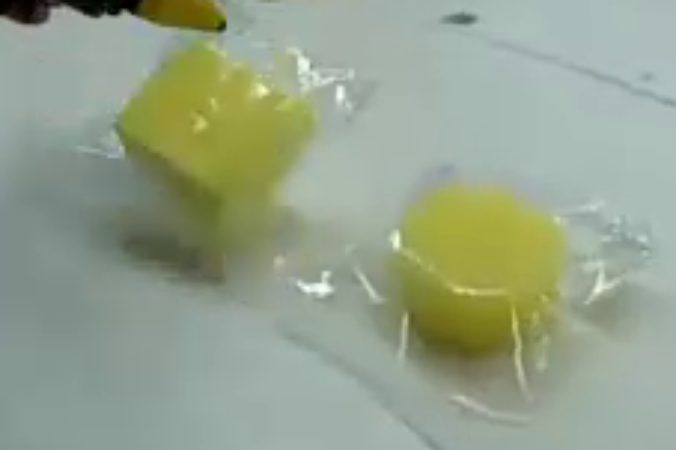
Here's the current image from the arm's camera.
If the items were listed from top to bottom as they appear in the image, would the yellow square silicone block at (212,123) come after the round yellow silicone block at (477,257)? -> no
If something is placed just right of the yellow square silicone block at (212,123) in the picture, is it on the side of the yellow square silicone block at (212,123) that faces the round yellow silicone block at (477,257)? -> yes
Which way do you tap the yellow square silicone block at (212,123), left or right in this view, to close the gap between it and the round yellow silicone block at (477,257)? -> right
